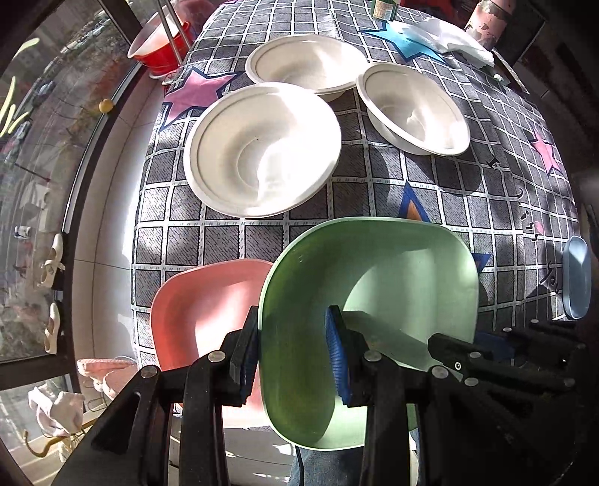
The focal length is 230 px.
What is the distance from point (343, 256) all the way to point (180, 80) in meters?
0.29

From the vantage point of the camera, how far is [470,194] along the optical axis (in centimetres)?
18.4

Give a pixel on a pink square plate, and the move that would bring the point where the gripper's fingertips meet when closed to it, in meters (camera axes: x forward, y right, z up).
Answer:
(202, 314), offset (0.046, -0.076, -0.014)

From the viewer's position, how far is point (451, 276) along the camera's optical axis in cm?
12.8

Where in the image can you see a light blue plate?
[577,280]

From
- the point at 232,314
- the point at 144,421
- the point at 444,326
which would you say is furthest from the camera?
the point at 232,314

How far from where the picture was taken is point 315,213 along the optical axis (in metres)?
0.18

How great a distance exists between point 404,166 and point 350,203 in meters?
0.07

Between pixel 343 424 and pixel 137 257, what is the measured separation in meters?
0.22

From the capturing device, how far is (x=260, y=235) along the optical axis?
0.18 m

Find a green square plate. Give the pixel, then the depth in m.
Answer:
[378, 299], 0.133 m

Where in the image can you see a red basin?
(161,40)

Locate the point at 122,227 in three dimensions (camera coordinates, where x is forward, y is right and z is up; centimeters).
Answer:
(75.3, -70.8, 11.3)

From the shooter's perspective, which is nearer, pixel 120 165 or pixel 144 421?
pixel 144 421

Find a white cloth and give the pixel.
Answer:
(453,37)

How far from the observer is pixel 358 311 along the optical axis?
0.430 ft

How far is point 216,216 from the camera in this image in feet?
0.60

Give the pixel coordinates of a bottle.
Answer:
(383, 8)

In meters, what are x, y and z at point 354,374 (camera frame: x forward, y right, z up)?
(0.071, 0.021, -0.042)

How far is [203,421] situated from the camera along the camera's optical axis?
47mm

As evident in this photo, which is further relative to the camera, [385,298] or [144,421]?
[385,298]

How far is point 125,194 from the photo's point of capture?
0.77 meters
